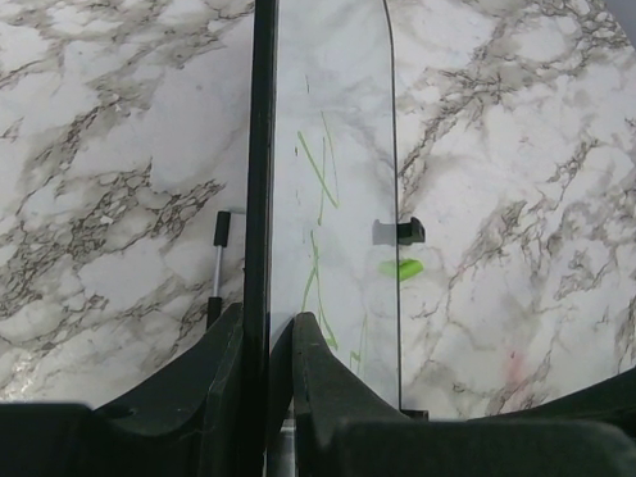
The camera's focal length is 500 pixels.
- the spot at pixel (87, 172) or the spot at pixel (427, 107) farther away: the spot at pixel (427, 107)
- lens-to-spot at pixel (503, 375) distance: 457 millimetres
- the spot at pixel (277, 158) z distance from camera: 144 millimetres
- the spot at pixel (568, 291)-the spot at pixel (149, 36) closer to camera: the spot at pixel (149, 36)
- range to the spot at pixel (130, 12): 388 millimetres
